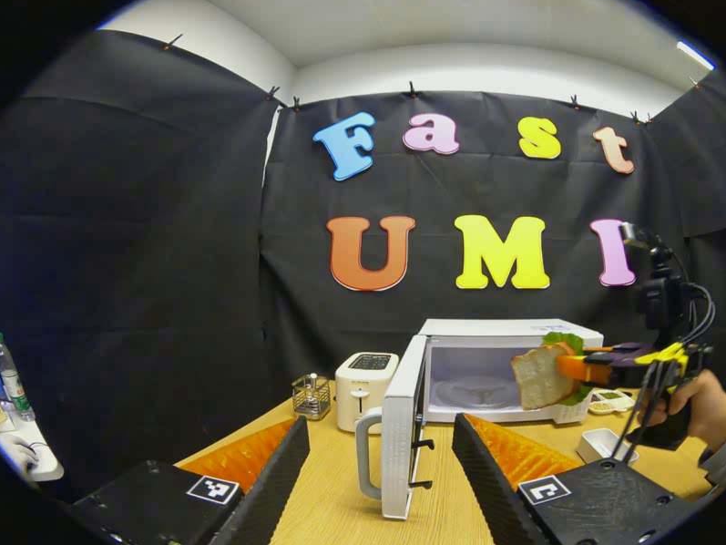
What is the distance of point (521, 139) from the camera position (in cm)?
96.7

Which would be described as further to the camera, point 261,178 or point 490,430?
point 261,178

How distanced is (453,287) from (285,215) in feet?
2.309

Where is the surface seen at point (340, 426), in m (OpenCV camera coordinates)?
(-0.057, 0.380, 0.554)

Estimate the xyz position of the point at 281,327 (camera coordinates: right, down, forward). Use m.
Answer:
(-0.312, 0.230, 1.049)

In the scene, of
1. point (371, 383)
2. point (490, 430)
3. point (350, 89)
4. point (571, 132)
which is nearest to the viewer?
point (490, 430)

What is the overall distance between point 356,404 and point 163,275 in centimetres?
69.7

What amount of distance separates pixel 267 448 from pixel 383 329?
36.31 inches

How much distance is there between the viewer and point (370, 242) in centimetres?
105.7

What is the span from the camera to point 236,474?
75 mm

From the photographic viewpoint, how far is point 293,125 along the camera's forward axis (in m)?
1.184

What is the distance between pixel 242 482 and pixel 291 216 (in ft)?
3.630

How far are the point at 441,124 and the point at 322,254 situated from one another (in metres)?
0.793

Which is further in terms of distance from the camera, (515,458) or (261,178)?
(261,178)

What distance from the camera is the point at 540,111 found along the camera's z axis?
3.094ft

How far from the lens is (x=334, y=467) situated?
404 mm

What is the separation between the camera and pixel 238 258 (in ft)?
3.211

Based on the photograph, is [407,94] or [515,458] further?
[407,94]

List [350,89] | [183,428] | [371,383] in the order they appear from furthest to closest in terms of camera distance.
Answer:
[350,89], [183,428], [371,383]

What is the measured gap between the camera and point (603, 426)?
1.323 ft

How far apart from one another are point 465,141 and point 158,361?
1408 mm

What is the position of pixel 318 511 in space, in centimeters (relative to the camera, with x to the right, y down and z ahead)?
(-7.7, 38.3, 27.8)

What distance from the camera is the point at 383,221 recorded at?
1.062 m
